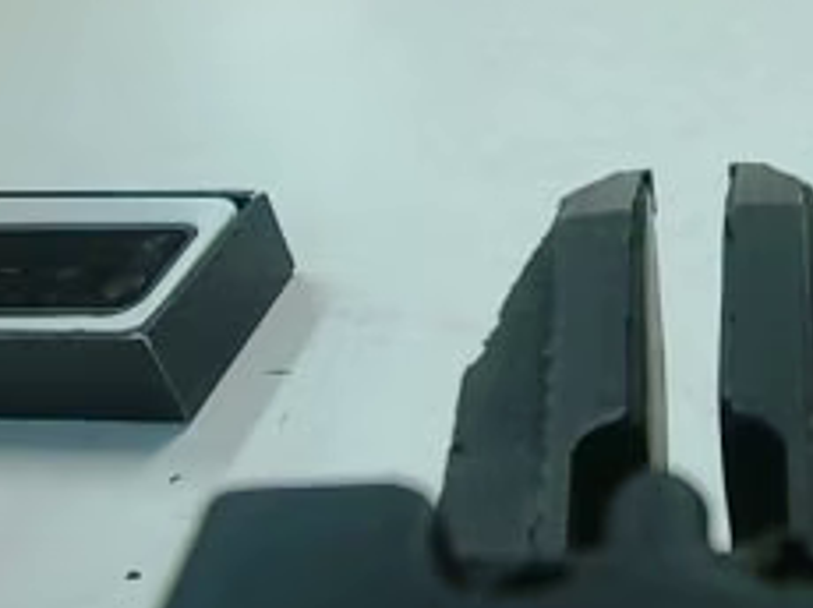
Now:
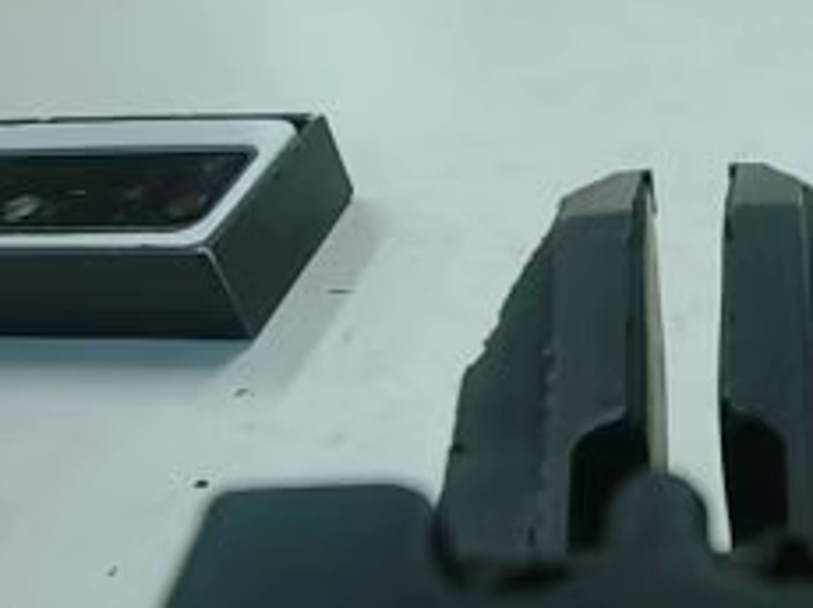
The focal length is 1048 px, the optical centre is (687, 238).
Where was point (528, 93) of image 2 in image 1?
[473, 165]
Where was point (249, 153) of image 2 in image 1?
[189, 232]
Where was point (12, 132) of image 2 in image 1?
out of view
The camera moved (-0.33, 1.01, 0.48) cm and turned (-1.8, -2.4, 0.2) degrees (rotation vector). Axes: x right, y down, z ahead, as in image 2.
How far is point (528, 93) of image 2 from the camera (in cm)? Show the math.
In image 1: (473, 165)
Lens distortion: small
With the camera's turn undone = (473, 165) rotated by (1.8, 2.4, -0.2) degrees = (518, 133)
Shift in y = 133 - 93 = 40 px
Pixels from centre = 133 - 238 = -105 px
Depth = (focal length * move down - pixels from centre * move ahead) / shift = (1048 * 1.01 - (-105) * 0.48) / 40 = (1058.48 - (-50.4)) / 40 = 1108.88 / 40 = 27.7 cm
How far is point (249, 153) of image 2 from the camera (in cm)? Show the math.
In image 1: (189, 232)
Lens distortion: small
With the camera's turn undone = (189, 232) rotated by (1.8, 2.4, -0.2) degrees = (241, 201)
Shift in y = 201 - 153 = 48 px
Pixels from centre = 201 - 238 = -37 px
Depth = (focal length * move down - pixels from centre * move ahead) / shift = (1048 * 1.01 - (-37) * 0.48) / 48 = (1058.48 - (-17.76)) / 48 = 1076.24 / 48 = 22.4 cm
